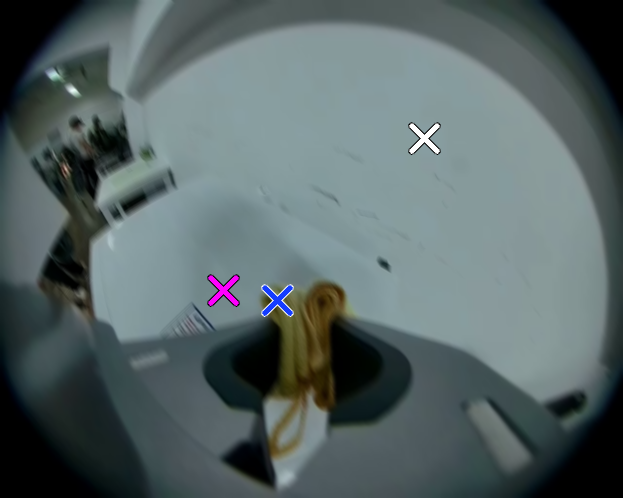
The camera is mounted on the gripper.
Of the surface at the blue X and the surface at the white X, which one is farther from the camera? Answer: the surface at the white X
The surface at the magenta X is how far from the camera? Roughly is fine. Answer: 13 centimetres
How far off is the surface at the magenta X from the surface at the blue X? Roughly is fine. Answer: 8 centimetres
